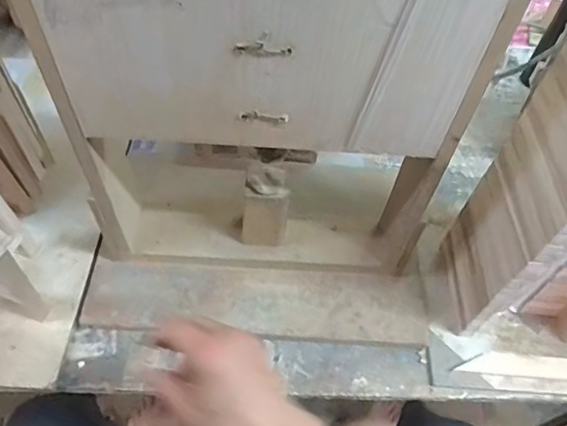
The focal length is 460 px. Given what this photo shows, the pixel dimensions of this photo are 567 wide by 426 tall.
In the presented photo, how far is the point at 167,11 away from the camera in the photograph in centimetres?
34.9

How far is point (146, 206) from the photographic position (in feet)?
2.262

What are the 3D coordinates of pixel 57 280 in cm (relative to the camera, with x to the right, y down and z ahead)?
(-31.9, 9.6, 65.3)

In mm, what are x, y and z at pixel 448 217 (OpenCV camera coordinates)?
(261, 7, 731)

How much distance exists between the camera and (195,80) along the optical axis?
1.302ft

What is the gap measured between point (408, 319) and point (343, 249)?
129mm

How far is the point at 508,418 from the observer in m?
1.117

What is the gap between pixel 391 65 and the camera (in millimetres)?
378

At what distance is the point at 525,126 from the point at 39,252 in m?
0.636

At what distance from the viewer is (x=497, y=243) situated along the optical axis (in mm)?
537

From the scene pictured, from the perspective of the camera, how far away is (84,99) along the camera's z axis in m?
0.426

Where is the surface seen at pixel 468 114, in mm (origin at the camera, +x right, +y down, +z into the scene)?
(168, -89, 420)

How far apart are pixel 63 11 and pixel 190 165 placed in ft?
1.423

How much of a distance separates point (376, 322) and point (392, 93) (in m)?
0.335

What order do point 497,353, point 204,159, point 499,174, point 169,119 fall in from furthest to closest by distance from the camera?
point 204,159
point 497,353
point 499,174
point 169,119

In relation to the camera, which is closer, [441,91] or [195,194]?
[441,91]

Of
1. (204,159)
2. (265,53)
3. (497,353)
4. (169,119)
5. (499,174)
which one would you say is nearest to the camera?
(265,53)

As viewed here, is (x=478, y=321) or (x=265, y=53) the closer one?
(x=265, y=53)

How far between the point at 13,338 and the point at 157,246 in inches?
8.18

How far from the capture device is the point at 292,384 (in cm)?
57.7

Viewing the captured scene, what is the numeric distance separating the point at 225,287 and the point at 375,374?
230 millimetres

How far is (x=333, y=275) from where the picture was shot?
65.2 cm
